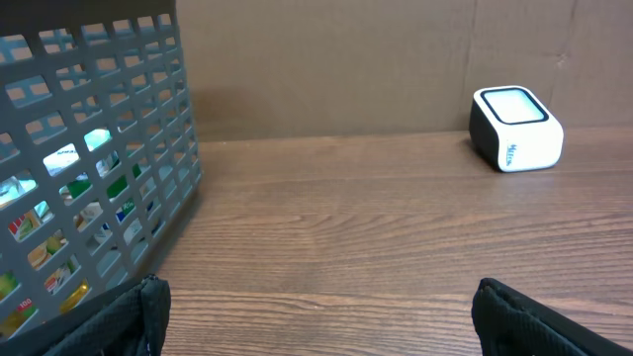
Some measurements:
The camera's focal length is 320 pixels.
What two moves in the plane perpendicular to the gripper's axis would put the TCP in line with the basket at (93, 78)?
Left 16.3 cm / up 3.6 cm.

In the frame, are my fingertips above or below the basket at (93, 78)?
Below.

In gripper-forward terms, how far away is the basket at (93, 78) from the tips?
About 16.9 cm.

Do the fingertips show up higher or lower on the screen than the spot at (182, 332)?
Higher.

